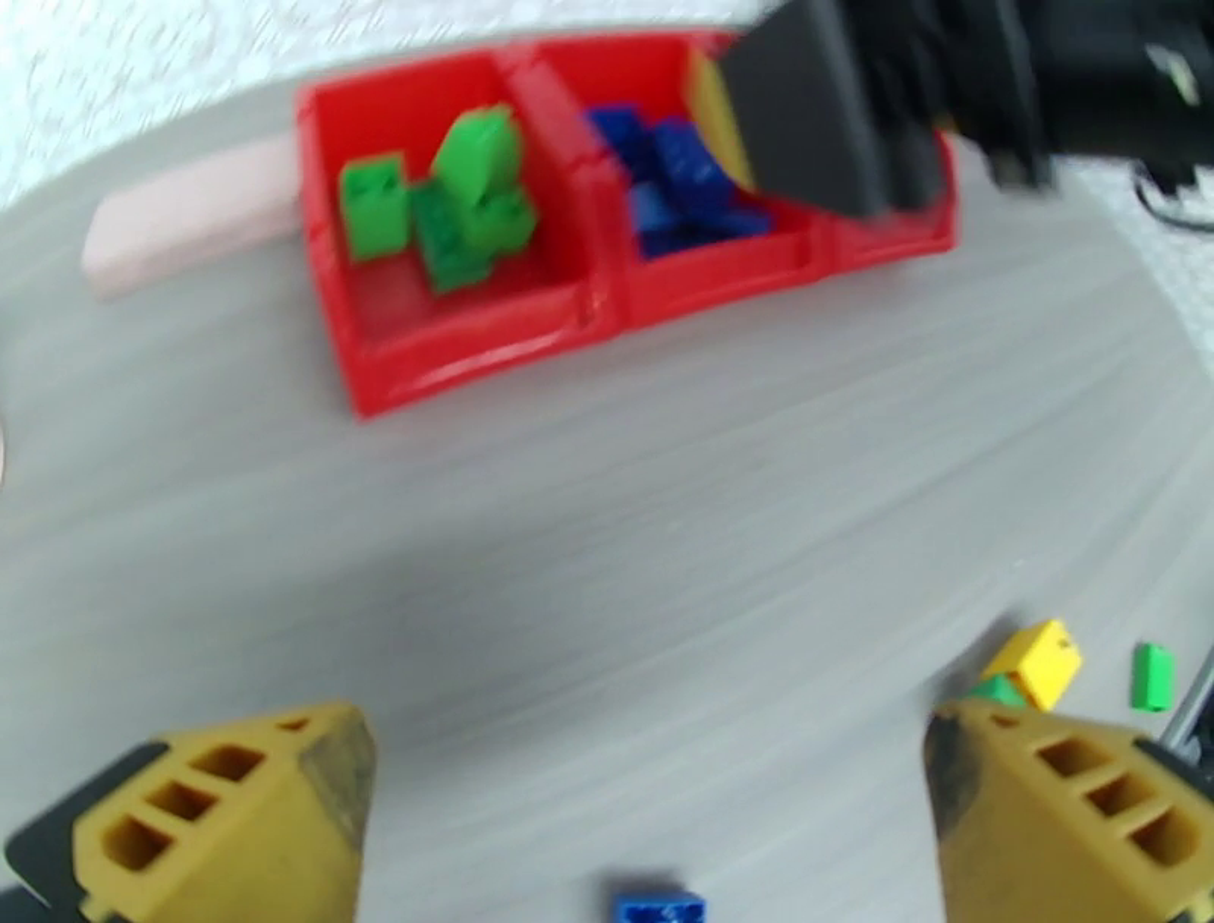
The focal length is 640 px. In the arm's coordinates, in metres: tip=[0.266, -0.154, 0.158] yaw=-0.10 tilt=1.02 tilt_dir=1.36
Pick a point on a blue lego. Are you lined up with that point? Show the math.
Blue lego: pixel (659, 905)
Spot straight below the gripper: (565, 765)
Error right in the picture: about 0.032 m
Error up in the picture: about -0.055 m
Picture right, in the arm's axes = (cos(yaw), sin(yaw)) = (cos(-0.10), sin(-0.10)) = (0.995, -0.100)
Picture up, in the arm's axes = (-sin(yaw), cos(yaw)) = (0.100, 0.995)
Move = error right * picture right + error up * picture up = 0.032 * (0.995, -0.100) + (-0.055) * (0.100, 0.995) = (0.026, -0.058) m
New position = tip + move = (0.266, -0.154) + (0.026, -0.058) = (0.292, -0.212) m
Distance to move = sqrt(0.026^2 + (-0.058)^2) = 0.064 m
Lined up (within 0.02 m)? 0.064 >= 0.02, so no
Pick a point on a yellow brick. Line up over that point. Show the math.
Yellow brick: pixel (1038, 658)
Spot straight below the gripper: (565, 765)
Error right in the picture: about 0.210 m
Error up in the picture: about 0.029 m
Picture right, in the arm's axes = (cos(yaw), sin(yaw)) = (cos(-0.10), sin(-0.10)) = (0.995, -0.100)
Picture up, in the arm's axes = (-sin(yaw), cos(yaw)) = (0.100, 0.995)
Move = error right * picture right + error up * picture up = 0.210 * (0.995, -0.100) + 0.029 * (0.100, 0.995) = (0.212, 0.008) m
New position = tip + move = (0.266, -0.154) + (0.212, 0.008) = (0.478, -0.146) m
Distance to move = sqrt(0.212^2 + 0.008^2) = 0.212 m
Lined up already (within 0.02 m)? 0.212 >= 0.02, so no
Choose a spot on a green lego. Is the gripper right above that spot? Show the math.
Green lego: pixel (372, 187)
Spot straight below the gripper: (565, 765)
Error right in the picture: about -0.117 m
Error up in the picture: about 0.246 m
Picture right, in the arm's axes = (cos(yaw), sin(yaw)) = (cos(-0.10), sin(-0.10)) = (0.995, -0.100)
Picture up, in the arm's axes = (-sin(yaw), cos(yaw)) = (0.100, 0.995)
Move = error right * picture right + error up * picture up = -0.117 * (0.995, -0.100) + 0.246 * (0.100, 0.995) = (-0.092, 0.256) m
New position = tip + move = (0.266, -0.154) + (-0.092, 0.256) = (0.174, 0.102) m
Distance to move = sqrt((-0.092)^2 + 0.256^2) = 0.272 m
Lined up (within 0.02 m)? 0.272 >= 0.02, so no
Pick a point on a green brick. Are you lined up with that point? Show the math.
Green brick: pixel (478, 161)
Spot straight below the gripper: (565, 765)
Error right in the picture: about -0.061 m
Error up in the picture: about 0.236 m
Picture right, in the arm's axes = (cos(yaw), sin(yaw)) = (cos(-0.10), sin(-0.10)) = (0.995, -0.100)
Picture up, in the arm's axes = (-sin(yaw), cos(yaw)) = (0.100, 0.995)
Move = error right * picture right + error up * picture up = -0.061 * (0.995, -0.100) + 0.236 * (0.100, 0.995) = (-0.037, 0.241) m
New position = tip + move = (0.266, -0.154) + (-0.037, 0.241) = (0.229, 0.087) m
Distance to move = sqrt((-0.037)^2 + 0.241^2) = 0.244 m
Lined up (within 0.02 m)? 0.244 >= 0.02, so no
